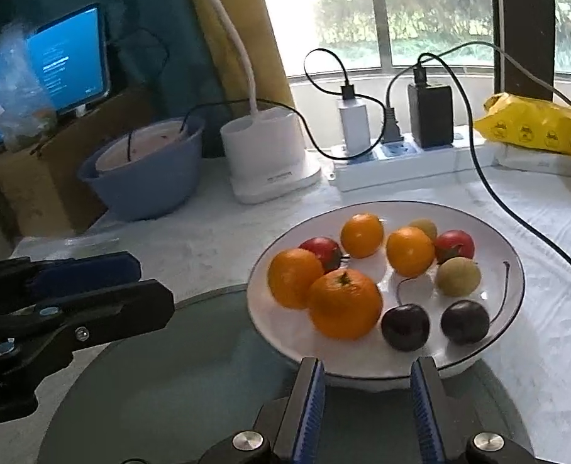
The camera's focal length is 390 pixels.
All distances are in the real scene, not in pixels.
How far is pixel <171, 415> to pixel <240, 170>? about 29 cm
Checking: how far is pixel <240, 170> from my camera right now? about 44 cm
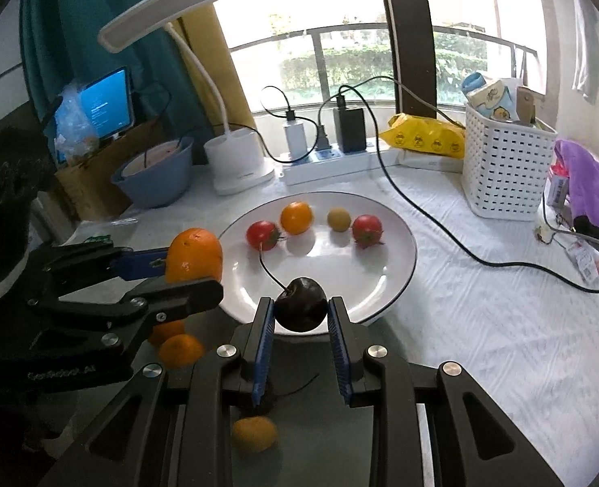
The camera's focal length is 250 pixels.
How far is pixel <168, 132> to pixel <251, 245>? about 43 cm
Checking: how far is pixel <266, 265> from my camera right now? about 23 cm
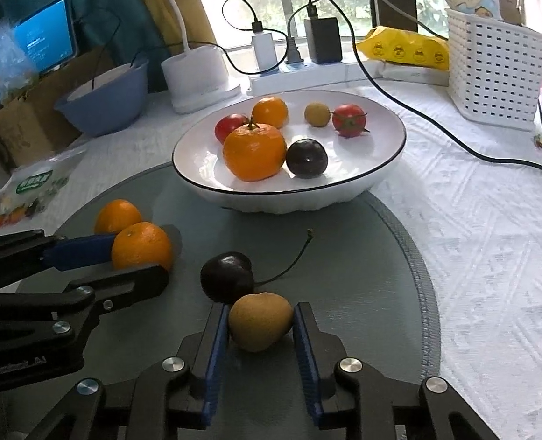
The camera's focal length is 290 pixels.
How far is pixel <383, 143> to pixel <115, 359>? about 23 cm
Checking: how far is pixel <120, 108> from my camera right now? about 35 cm
